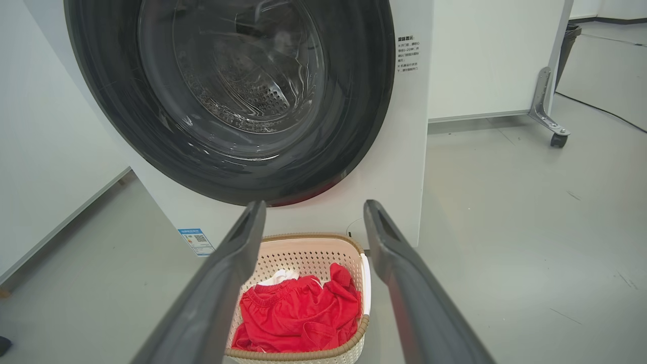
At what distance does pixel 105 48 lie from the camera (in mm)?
364

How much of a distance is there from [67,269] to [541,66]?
6.035 ft

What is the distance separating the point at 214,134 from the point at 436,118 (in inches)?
34.45

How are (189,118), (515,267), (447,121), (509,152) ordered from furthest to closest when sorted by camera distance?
(447,121), (509,152), (515,267), (189,118)

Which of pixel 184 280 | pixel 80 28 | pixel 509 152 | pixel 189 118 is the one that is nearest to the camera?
pixel 80 28

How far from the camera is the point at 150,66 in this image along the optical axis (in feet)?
1.33

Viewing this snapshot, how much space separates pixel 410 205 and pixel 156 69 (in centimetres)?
54.3

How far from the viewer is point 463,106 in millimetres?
971

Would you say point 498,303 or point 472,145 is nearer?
point 498,303

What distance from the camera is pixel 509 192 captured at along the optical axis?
0.73 metres

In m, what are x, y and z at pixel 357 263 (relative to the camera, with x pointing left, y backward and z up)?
(-0.063, -0.498, -0.120)

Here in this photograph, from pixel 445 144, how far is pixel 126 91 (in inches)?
40.96

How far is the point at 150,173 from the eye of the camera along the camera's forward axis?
0.53m

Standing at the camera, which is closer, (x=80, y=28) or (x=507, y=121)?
(x=80, y=28)

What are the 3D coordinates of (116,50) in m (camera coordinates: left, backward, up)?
(0.333, -0.370, 0.243)

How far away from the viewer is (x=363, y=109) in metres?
0.39

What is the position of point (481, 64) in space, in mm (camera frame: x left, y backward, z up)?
(-560, -874, 504)

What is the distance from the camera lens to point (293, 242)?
0.54 metres

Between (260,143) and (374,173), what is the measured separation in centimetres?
23.0

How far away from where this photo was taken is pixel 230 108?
19.01 inches

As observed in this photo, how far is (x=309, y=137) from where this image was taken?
1.453ft

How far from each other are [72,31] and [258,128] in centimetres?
30.6

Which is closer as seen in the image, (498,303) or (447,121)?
(498,303)
